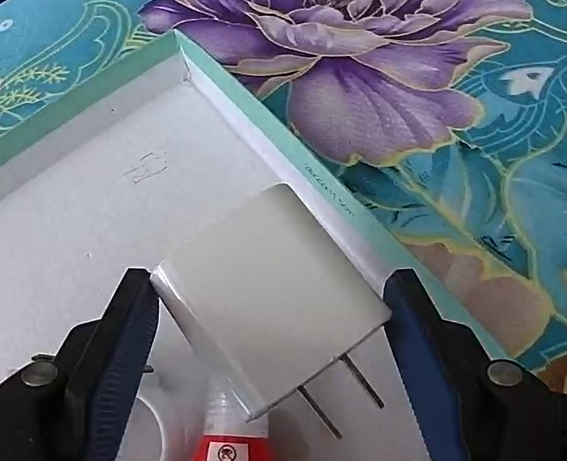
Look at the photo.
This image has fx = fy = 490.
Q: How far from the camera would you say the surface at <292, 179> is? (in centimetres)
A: 19.0 centimetres.
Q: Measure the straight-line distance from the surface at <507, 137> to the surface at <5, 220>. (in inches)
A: 9.0 inches.
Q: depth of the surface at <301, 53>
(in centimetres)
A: 23.0 centimetres.
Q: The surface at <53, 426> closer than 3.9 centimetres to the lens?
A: Nope.
